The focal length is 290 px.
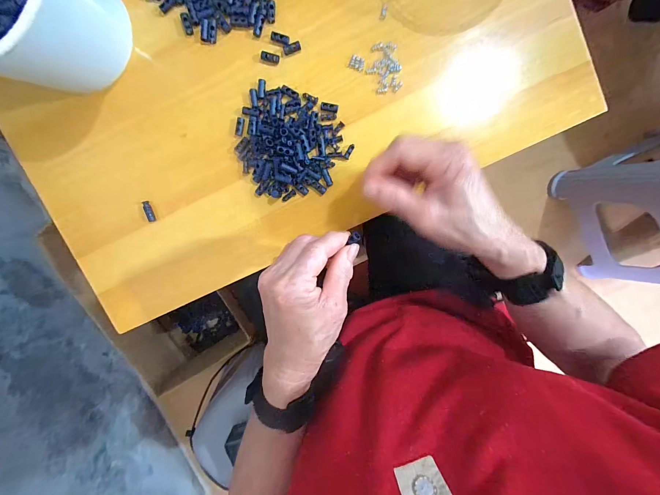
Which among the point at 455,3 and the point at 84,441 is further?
the point at 84,441

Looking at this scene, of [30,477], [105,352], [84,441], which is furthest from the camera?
[105,352]

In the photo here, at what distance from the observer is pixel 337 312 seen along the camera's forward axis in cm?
22.2

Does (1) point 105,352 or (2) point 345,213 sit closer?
(2) point 345,213

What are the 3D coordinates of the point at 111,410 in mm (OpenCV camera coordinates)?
(-614, 458, 810)

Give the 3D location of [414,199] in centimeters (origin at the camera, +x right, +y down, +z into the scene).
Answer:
(6.7, -3.8, 22.9)

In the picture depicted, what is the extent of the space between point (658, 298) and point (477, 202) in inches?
43.95

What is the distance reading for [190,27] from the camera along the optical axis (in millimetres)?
299

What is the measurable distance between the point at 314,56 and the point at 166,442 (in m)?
1.106

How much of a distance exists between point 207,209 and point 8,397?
0.722m

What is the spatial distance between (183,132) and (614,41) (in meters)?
1.167

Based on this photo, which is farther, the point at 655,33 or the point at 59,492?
the point at 655,33

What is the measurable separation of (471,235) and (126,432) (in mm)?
1040

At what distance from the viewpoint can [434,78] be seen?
300mm

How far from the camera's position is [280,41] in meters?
0.296

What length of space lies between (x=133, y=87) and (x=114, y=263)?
20.0cm

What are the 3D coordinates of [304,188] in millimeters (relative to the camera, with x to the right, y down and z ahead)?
(-27, -64, 314)

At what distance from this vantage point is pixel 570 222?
77.5 cm

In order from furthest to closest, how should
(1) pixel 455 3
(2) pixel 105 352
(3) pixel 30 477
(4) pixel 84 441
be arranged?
(2) pixel 105 352 > (4) pixel 84 441 > (3) pixel 30 477 > (1) pixel 455 3

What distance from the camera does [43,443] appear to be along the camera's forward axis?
2.123ft

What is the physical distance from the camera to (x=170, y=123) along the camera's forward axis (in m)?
0.314

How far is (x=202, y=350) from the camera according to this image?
880 millimetres

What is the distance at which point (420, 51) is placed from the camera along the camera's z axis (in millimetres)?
297
